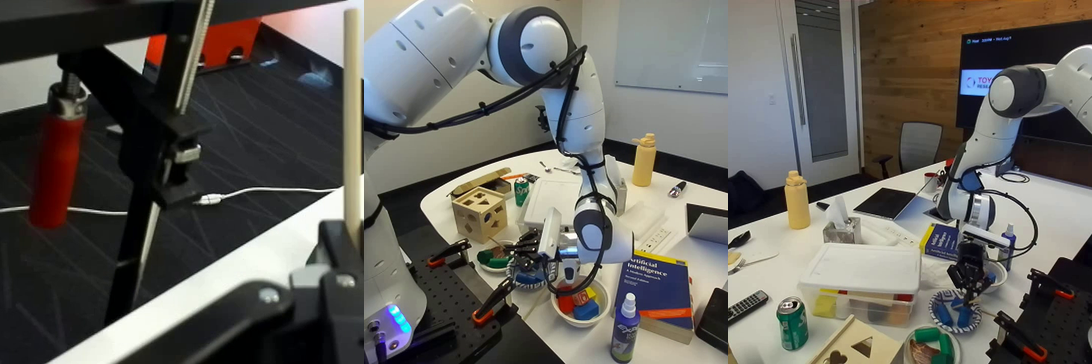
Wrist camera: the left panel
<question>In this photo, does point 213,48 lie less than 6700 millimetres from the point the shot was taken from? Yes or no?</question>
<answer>yes</answer>
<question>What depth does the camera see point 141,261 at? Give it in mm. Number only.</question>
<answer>295</answer>
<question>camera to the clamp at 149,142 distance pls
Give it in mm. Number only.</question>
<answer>250</answer>
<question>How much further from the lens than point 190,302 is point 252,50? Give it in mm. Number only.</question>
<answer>2996</answer>
